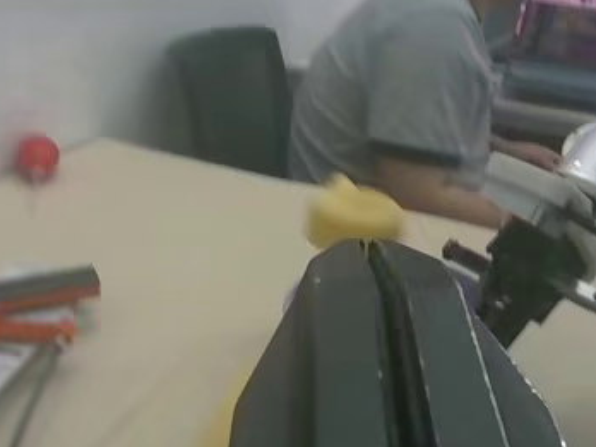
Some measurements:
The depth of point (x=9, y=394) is 17.7 in.
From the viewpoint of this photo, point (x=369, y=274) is 3.2 in away.
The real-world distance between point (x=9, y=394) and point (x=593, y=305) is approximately 14.6 in.
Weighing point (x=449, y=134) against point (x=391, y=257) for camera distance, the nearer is point (x=391, y=257).
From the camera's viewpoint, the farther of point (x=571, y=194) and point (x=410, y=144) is point (x=410, y=144).
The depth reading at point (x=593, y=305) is 14.8 in.
